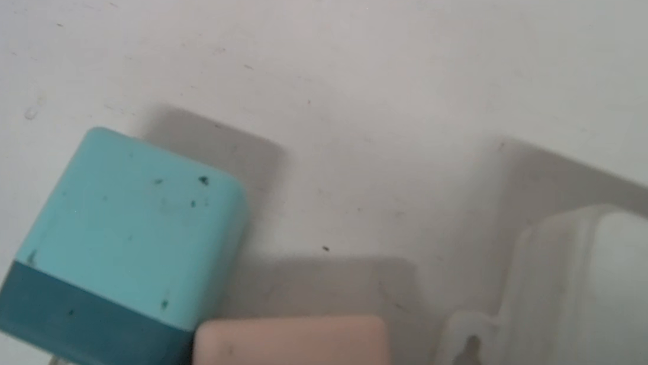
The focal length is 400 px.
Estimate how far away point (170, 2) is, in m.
0.13
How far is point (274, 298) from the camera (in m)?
0.10
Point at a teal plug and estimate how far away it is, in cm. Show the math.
Pixel: (117, 278)
Endpoints: (16, 253), (194, 329)
Size in pixels = sqrt((194 - 16)^2 + (329 - 253)^2) = 194 px
Real size ≈ 4.0 cm
Distance = focal length * real size / size in pixels = 400 * 4.0 / 194 = 8.2 cm
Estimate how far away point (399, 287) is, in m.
0.10
